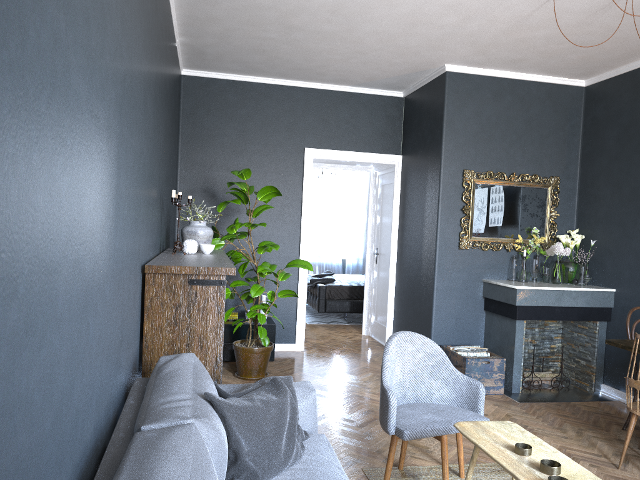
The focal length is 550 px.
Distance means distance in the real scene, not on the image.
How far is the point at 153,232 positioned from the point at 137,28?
4.61 ft

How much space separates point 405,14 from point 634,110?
238 centimetres

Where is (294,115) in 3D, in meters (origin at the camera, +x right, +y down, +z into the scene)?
(-0.28, -1.47, 6.14)

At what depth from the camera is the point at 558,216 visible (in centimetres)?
560

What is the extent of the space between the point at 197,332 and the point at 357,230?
8.35m

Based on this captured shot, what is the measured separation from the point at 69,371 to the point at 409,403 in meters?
2.29

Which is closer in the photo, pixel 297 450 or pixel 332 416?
pixel 297 450

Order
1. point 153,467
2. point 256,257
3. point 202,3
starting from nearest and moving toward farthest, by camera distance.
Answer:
point 153,467 → point 202,3 → point 256,257

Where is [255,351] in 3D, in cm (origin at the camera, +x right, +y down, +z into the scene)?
(-57, 91, 492)

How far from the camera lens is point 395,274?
21.1 ft

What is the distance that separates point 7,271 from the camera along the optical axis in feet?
2.86

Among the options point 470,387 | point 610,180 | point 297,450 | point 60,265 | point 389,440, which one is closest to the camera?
point 60,265

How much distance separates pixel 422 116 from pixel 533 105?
3.59 ft

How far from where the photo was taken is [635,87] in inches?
194

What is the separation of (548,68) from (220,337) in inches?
163

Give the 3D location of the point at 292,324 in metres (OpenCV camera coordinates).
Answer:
(-0.31, 0.85, 6.25)

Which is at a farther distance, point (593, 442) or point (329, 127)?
point (329, 127)

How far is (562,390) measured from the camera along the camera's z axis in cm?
514

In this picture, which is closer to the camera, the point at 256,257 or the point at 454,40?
the point at 454,40

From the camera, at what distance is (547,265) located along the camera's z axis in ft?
18.4

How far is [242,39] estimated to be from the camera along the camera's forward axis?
15.8ft

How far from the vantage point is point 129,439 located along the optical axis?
1804mm

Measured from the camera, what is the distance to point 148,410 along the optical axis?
1869mm
